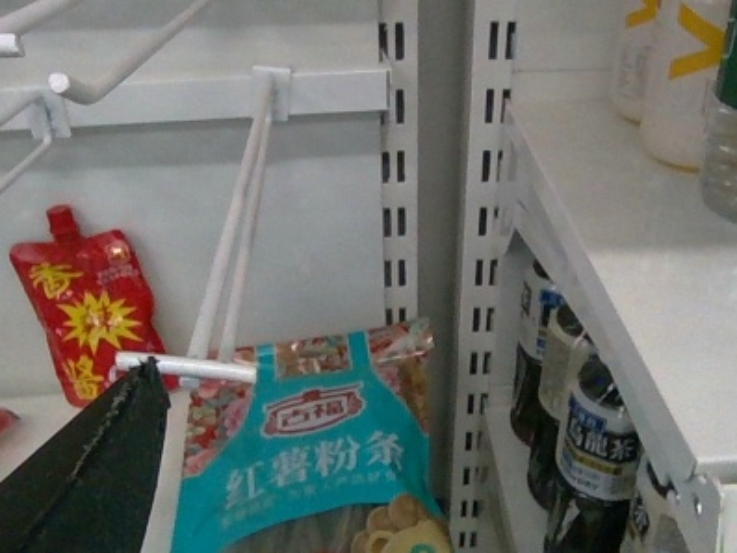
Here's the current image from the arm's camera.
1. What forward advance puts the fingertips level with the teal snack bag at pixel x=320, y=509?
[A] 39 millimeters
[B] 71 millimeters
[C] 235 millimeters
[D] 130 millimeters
[C]
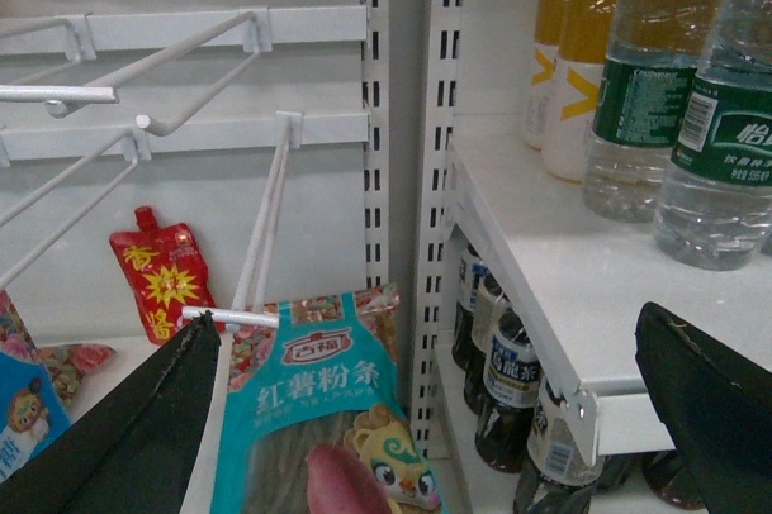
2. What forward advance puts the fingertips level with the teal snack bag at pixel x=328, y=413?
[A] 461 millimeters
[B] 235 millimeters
[B]
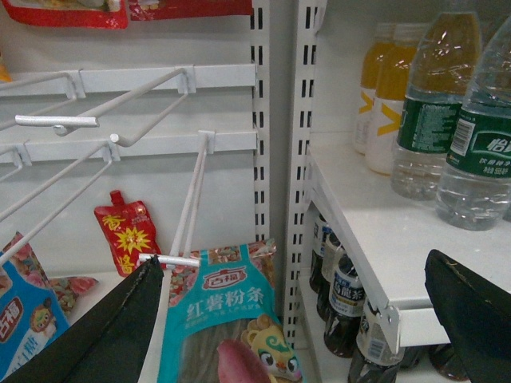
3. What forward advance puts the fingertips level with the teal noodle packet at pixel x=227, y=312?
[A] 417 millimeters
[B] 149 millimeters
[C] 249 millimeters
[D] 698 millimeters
[C]
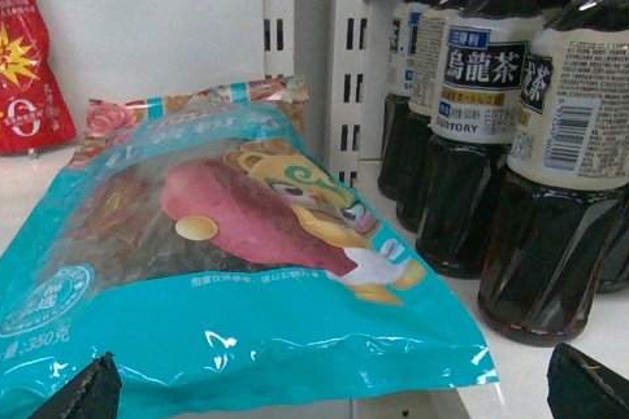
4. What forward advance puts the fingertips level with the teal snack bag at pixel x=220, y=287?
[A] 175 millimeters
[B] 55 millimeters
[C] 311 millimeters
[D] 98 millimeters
[D]
